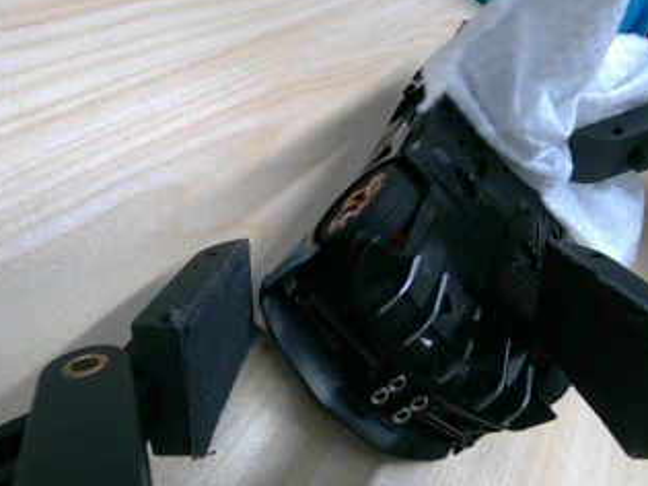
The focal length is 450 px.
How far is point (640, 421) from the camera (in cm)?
6.5
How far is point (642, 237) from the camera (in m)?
0.232
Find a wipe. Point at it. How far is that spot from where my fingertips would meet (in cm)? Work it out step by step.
Where the fingertips would meet: pixel (393, 268), depth ≈ 11.4 cm
Wipe: pixel (540, 71), depth ≈ 11.0 cm
Ahead = object depth - fingertip depth = 11.0 - 11.4 = -0.4 cm
Right of the fingertips ≈ 3.6 cm
Down from the fingertips ≈ -4.9 cm
Distance = sqrt(ahead^2 + right^2 + down^2) = sqrt((-0.4)^2 + 3.6^2 + (-4.9)^2) = 6.1 cm
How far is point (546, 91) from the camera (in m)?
0.113
